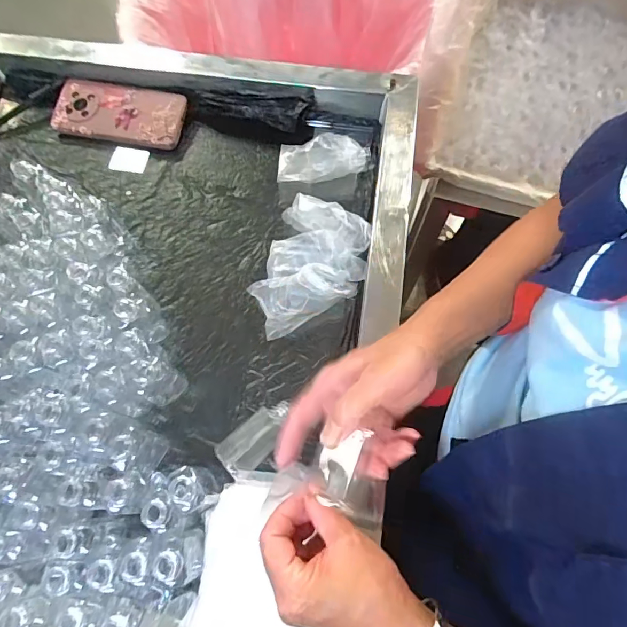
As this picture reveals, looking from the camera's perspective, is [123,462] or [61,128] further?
[61,128]

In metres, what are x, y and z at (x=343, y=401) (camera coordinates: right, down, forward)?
(0.020, 0.060, 0.287)

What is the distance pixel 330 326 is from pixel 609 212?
0.861ft

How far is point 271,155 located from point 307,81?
3.95 inches

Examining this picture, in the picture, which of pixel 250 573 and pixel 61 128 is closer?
pixel 250 573

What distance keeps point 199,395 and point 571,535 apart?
0.33m

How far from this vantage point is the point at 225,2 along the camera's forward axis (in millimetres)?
951

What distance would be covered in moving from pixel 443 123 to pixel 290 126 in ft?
0.84

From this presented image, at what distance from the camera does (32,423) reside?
0.36 metres

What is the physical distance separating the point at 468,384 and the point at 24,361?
0.42m

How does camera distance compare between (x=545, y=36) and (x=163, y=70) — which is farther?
(x=545, y=36)

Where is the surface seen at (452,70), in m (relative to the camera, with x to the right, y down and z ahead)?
(0.206, -0.361, 0.634)

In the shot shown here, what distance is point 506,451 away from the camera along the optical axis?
0.28 m

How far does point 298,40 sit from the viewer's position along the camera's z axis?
1053mm

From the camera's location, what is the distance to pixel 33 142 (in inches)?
21.71

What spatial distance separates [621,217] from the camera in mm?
262

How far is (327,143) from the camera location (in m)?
0.51

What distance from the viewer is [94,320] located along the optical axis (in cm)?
39.0

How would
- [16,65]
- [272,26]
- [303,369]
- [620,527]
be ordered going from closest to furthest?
[620,527] < [303,369] < [16,65] < [272,26]

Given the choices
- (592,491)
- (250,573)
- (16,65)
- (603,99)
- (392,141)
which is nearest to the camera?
(592,491)

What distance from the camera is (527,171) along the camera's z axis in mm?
853

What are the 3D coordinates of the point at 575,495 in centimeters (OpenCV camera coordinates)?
(13.5, 9.3, 21.9)

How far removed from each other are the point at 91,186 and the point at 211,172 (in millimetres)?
147
